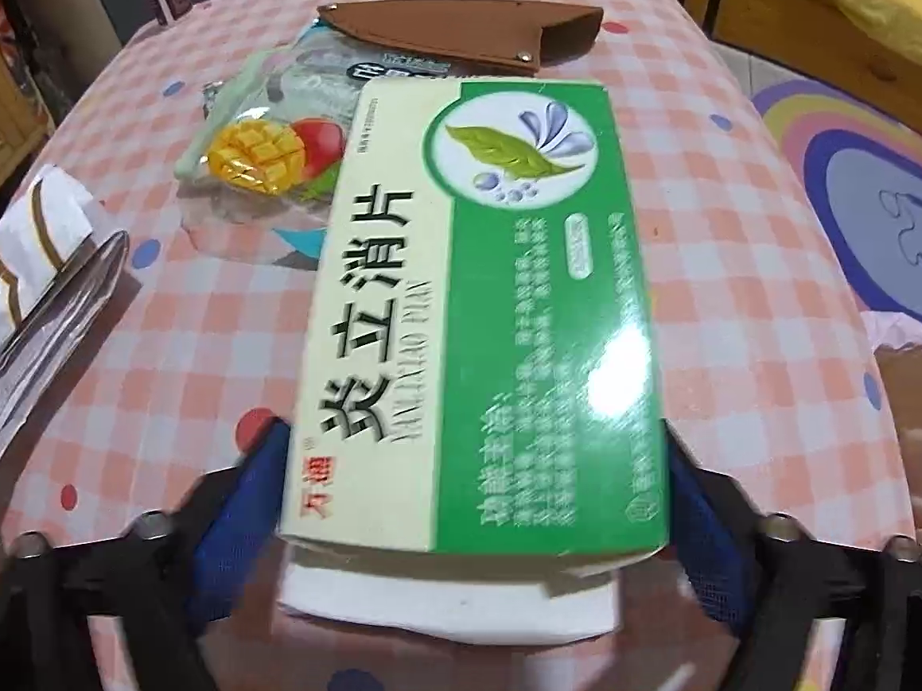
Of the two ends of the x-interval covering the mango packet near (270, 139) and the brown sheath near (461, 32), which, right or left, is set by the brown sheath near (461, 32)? Right
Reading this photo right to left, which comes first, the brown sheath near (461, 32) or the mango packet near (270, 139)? The brown sheath
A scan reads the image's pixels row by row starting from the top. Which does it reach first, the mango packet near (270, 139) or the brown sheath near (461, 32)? The brown sheath
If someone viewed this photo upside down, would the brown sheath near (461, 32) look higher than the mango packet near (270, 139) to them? No
